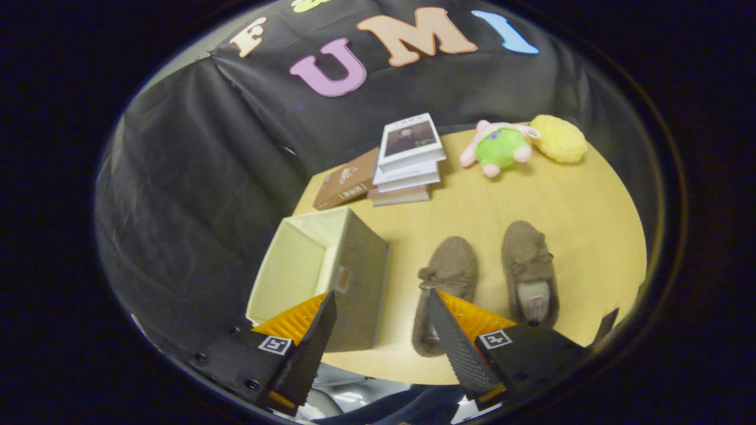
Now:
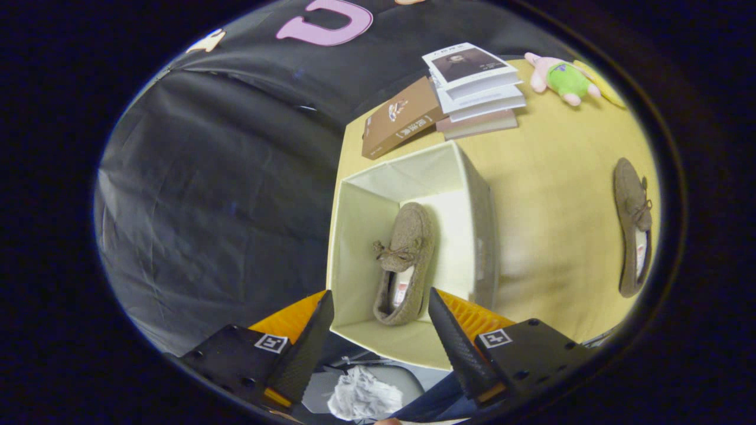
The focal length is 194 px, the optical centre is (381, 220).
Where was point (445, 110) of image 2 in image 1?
[375, 181]
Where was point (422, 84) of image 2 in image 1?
[374, 152]
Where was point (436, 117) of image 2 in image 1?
[369, 186]
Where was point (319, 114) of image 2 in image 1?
[296, 159]
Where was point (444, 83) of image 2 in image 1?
[382, 157]
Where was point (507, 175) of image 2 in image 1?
[406, 239]
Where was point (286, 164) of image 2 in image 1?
[255, 195]
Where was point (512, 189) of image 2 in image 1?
[404, 249]
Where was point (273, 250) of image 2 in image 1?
[221, 262]
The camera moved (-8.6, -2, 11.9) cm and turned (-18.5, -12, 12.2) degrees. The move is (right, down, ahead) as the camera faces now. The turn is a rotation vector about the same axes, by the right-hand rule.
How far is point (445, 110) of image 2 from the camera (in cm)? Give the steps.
In image 1: (375, 181)
Lens distortion: too large to triangulate
Estimated depth ≈ 30.6 cm
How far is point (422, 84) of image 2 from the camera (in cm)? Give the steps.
In image 1: (374, 152)
Lens distortion: too large to triangulate
Estimated depth ≈ 37.3 cm
